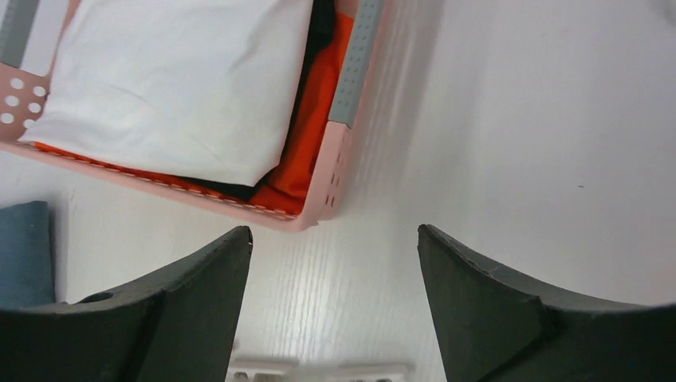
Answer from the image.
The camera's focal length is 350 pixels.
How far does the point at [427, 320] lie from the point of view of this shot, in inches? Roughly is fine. 9 inches.
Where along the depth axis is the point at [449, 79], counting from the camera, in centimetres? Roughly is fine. The depth is 26 centimetres.
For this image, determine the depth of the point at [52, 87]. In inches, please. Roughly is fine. 11 inches from the camera.
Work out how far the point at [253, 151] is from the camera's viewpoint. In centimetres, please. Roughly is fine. About 22 centimetres from the camera.
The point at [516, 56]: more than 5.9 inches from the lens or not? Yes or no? yes
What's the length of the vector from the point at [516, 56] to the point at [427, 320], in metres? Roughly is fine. They're about 0.20 metres apart.
